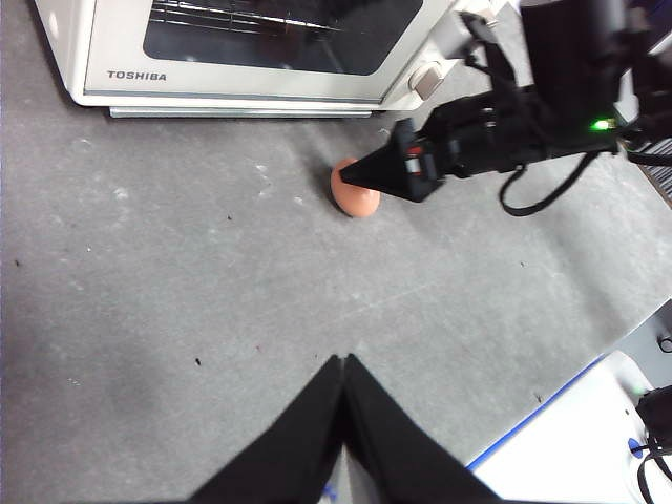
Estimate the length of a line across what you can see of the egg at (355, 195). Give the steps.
Physical size ≈ 5.5 cm
Endpoints: (334, 167), (369, 214)
Apparent size = √((369 − 334)² + (214 − 167)²) = 59 px
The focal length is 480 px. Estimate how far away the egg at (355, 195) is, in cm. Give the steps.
Distance from the camera = focal length × physical size / apparent size = 480 × 5.5 / 59 = 44.7 cm
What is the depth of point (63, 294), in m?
0.295
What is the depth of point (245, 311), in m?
0.351
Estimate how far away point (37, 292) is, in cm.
28.9
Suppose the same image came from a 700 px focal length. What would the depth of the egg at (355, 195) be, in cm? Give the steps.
Distance from the camera = focal length × physical size / apparent size = 700 × 5.5 / 59 = 65.3 cm
